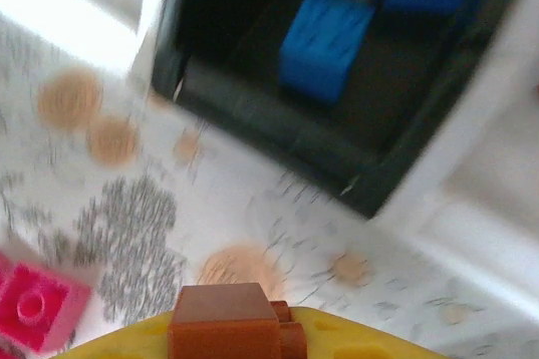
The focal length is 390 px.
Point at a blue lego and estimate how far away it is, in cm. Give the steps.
Position in the image: (325, 34)
Edge pixels: (289, 30), (354, 57)
Apparent size = √((354 - 289)² + (57 - 30)²) = 70 px
Physical size ≈ 3.3 cm
Distance = focal length · physical size / apparent size = 390 · 3.3 / 70 = 18.4 cm
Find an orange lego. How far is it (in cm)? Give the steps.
Position in the image: (232, 347)
Edge pixels: (169, 351), (305, 351)
Apparent size = 305 - 169 = 136 px
Physical size ≈ 2.4 cm
Distance = focal length · physical size / apparent size = 390 · 2.4 / 136 = 6.9 cm
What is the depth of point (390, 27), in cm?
22.0
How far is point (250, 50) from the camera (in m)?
0.223
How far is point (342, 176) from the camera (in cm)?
16.3
